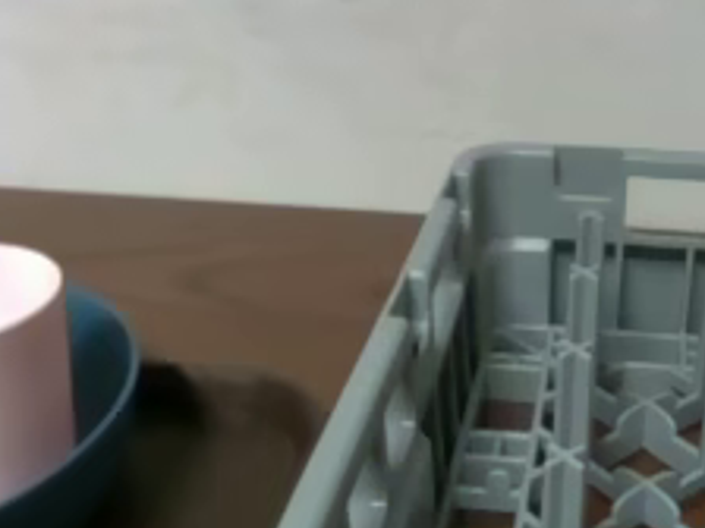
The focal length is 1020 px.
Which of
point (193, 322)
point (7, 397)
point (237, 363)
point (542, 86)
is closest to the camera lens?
point (7, 397)

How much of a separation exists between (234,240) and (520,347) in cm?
21.4

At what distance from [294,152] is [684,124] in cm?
22.6

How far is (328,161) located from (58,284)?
0.935 ft

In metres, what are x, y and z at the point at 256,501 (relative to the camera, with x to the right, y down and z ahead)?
(-0.034, 0.088, 0.384)

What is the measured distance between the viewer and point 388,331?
29.2 cm

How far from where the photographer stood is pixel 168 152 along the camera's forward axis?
64.7cm

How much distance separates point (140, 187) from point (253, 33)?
0.411 feet

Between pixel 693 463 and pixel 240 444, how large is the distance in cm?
17.9

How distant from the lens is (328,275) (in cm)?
55.1

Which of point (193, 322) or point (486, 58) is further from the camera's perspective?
point (486, 58)

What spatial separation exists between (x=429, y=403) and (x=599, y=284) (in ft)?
0.365

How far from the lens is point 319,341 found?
1.606 feet

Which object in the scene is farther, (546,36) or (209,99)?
(209,99)

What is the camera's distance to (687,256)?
41.2 centimetres

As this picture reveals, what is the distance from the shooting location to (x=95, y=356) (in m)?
0.411

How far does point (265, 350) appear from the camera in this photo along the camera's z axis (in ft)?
1.597

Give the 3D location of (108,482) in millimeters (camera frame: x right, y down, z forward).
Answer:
(-82, 76, 370)

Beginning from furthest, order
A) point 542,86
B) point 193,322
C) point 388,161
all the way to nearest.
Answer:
point 388,161, point 542,86, point 193,322

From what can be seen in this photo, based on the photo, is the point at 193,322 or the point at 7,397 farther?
the point at 193,322

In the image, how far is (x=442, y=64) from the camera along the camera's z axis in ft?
1.889

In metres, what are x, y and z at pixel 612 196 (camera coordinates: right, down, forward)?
(0.107, -0.028, 0.414)

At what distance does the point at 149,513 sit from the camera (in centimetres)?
38.4
